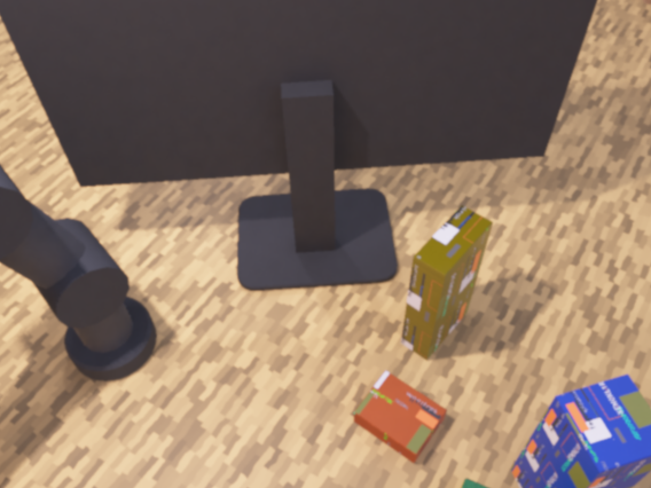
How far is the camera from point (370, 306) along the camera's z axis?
85.0 centimetres

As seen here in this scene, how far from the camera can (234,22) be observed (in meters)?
0.64

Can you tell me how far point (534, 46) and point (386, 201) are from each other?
1.081ft

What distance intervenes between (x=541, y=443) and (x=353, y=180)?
1.636 ft

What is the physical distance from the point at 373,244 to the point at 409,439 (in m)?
0.29

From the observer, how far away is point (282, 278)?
0.87 m

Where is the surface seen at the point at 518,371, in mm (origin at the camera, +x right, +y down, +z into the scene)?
(234, 155, 788)

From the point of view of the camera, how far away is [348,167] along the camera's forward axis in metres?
0.81

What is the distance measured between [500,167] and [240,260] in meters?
0.43

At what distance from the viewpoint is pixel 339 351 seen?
0.81 metres

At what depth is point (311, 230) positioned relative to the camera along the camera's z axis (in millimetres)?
859

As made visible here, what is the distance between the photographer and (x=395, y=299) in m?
0.86

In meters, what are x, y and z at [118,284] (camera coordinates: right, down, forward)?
(-0.224, 0.044, 0.688)

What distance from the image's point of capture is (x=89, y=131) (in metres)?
0.73

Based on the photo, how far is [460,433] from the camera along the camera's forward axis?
74.1 cm

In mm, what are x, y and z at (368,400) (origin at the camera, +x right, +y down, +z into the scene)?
(49, 180, 738)
